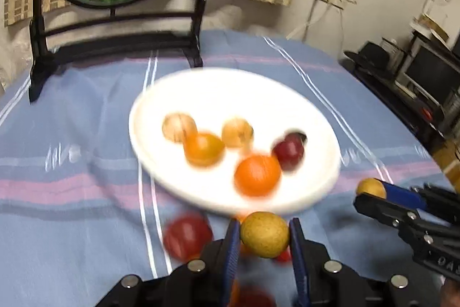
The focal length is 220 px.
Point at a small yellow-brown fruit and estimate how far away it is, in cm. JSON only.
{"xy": [264, 234], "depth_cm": 10.9}
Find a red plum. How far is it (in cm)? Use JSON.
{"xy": [288, 154], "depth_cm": 23.0}
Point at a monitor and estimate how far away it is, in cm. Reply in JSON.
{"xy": [438, 75], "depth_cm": 99.9}
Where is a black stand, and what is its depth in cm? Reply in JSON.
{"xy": [124, 47], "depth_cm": 32.3}
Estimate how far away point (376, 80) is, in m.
1.092
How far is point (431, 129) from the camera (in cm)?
82.5
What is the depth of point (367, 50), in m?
1.053
